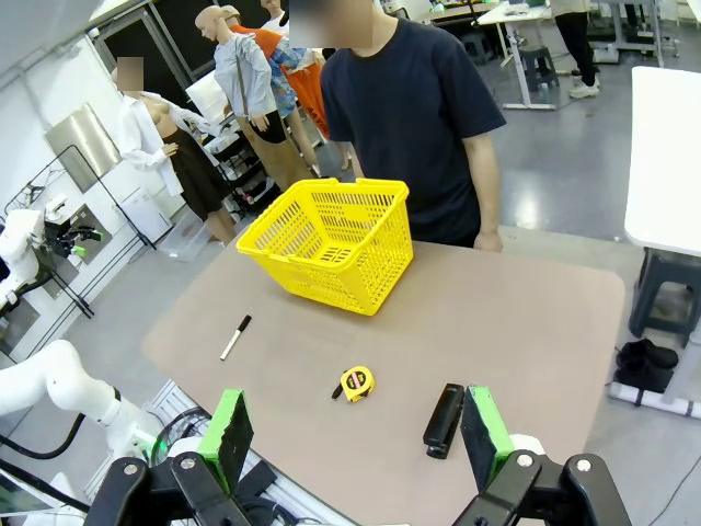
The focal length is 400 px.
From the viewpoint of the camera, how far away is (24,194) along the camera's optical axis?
2908mm

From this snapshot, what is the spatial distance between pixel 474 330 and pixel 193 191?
214.5 centimetres

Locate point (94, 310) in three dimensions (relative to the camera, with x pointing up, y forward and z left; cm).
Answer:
(-40.0, 354.7, 268.9)

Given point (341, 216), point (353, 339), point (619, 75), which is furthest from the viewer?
point (619, 75)

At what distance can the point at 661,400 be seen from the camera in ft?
3.668

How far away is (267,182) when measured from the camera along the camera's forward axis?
3.471 m

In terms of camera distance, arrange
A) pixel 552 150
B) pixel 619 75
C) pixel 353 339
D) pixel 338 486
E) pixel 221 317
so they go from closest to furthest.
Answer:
pixel 338 486 → pixel 353 339 → pixel 221 317 → pixel 552 150 → pixel 619 75

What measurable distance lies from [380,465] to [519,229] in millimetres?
1910

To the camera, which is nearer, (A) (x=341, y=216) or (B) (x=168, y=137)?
(A) (x=341, y=216)

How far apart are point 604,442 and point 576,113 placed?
2.732 m

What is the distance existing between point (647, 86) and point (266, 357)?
1604mm

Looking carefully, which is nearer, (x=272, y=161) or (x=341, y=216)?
(x=341, y=216)

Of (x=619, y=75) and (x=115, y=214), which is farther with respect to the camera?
(x=115, y=214)

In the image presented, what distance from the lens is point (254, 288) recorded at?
3.547ft

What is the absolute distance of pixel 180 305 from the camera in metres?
1.187

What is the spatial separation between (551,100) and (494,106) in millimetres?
2983

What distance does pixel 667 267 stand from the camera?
1115 mm

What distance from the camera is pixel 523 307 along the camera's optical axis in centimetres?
69.3

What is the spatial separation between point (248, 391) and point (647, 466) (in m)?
1.389

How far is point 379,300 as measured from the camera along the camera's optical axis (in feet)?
2.674

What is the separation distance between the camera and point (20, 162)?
279.7 centimetres

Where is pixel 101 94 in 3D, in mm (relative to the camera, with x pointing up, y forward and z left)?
(1861, 3279, 2617)

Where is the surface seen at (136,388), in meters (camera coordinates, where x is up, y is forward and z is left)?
(-0.816, 2.429, 1.511)
